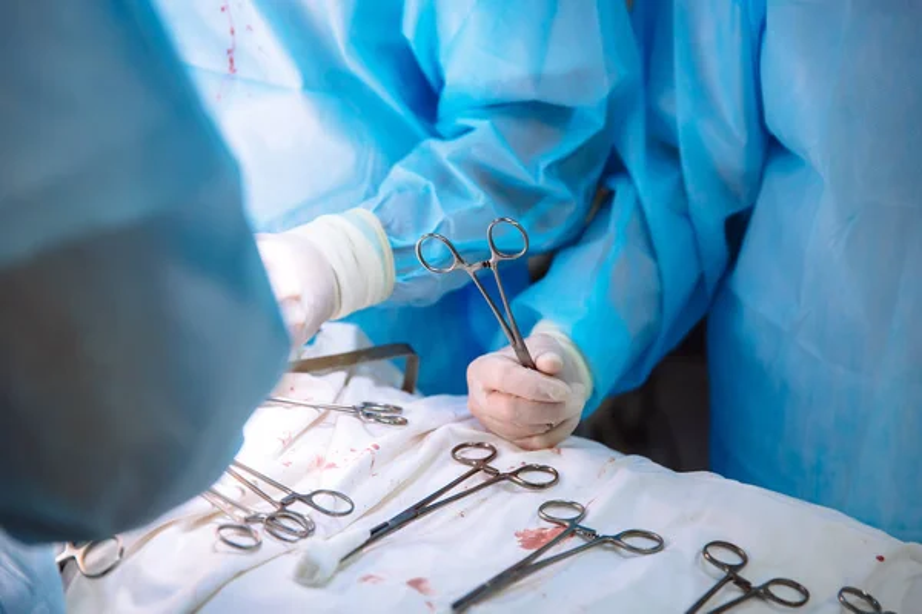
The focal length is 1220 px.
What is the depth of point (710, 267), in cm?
123.2
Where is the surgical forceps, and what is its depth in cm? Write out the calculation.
Pixel: (474, 470)
Edge pixels: (340, 561), (552, 467)
Size in pixels = √((552 - 340)² + (561 - 467)²) = 232 px
Physical size ≈ 18.0 cm
Distance from the camera = focal length · physical size / size in pixels = 1220 · 18.0 / 232 = 94.7 cm
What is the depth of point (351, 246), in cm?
110.0
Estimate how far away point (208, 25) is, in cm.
111.0
